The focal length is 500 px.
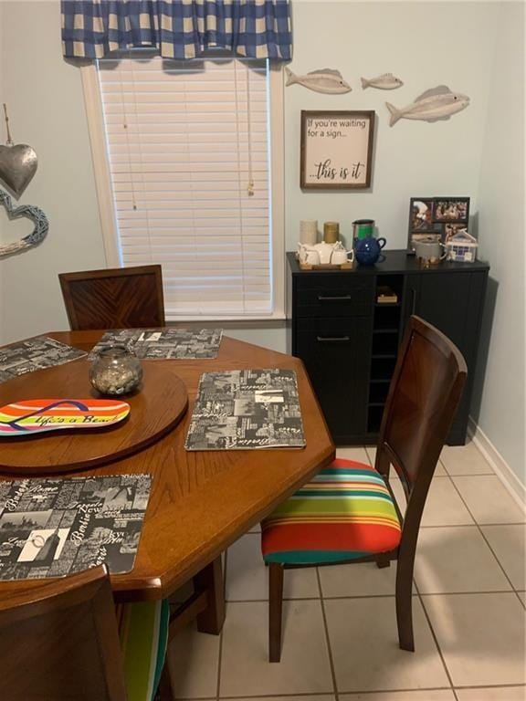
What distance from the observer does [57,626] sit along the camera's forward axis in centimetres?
65

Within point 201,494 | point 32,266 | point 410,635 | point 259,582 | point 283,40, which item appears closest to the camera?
point 201,494

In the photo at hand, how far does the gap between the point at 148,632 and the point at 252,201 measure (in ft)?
6.66

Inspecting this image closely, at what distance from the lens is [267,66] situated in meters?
2.33

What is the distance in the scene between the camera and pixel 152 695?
1.03m

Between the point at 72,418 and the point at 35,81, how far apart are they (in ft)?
6.19

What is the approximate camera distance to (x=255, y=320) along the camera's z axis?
278 cm

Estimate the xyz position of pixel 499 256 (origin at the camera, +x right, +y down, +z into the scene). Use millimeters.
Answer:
(1107, -437, 2334)

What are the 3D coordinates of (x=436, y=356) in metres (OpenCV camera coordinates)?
(0.47, 0.02, 1.35)

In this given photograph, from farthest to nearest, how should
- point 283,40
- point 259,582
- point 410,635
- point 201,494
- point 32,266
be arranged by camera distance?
point 32,266, point 283,40, point 259,582, point 410,635, point 201,494

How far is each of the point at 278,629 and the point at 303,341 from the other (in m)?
1.25

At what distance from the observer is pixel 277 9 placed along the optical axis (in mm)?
2174

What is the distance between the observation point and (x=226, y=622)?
5.47 ft

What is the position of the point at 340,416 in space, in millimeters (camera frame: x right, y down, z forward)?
(390, 335, 2527)

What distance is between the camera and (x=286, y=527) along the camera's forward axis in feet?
4.50

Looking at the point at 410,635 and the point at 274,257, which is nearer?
the point at 410,635

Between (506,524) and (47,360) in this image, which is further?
(506,524)

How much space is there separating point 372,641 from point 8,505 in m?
1.21

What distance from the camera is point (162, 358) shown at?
1.74 m

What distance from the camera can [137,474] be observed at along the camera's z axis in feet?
3.67

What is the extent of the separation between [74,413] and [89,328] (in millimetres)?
957

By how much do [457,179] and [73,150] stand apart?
193 centimetres
